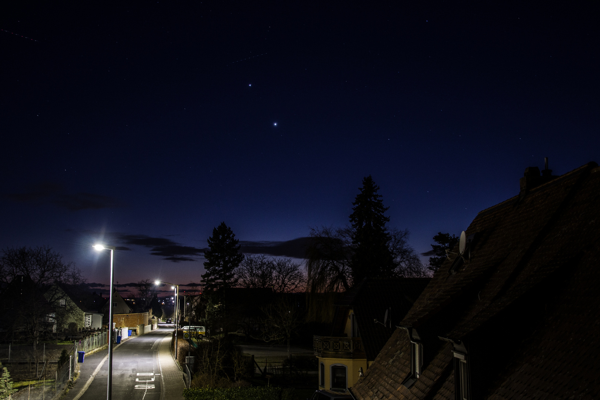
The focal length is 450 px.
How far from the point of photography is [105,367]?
35.0 m

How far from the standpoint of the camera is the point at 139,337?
65000mm

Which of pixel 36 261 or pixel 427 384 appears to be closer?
pixel 427 384

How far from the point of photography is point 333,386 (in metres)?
24.5

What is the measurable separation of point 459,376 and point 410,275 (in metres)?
35.2

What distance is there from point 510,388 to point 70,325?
68.9 meters

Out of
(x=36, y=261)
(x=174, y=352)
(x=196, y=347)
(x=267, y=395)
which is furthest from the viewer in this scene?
(x=36, y=261)

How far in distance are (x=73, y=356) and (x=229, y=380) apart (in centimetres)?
1186

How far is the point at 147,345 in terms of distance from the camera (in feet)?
172

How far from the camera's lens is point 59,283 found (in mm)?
54750

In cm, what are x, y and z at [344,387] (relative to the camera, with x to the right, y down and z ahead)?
(239, 1007, 2422)

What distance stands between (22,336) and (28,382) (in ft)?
48.7

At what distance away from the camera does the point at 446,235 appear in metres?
48.5

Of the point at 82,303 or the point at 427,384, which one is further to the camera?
the point at 82,303

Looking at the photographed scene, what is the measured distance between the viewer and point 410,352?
11094mm

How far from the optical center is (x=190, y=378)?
90.4 ft

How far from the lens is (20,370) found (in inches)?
1502

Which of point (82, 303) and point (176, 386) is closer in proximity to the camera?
point (176, 386)

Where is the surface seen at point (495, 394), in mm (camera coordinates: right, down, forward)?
(2867, 2862, 6648)

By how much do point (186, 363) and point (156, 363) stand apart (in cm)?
1005

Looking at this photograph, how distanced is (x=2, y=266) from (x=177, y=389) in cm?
3471

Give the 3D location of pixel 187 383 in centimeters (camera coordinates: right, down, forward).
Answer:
(-721, 1179, 2900)

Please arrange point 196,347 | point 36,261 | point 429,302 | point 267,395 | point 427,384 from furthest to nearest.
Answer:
point 36,261 → point 196,347 → point 267,395 → point 429,302 → point 427,384
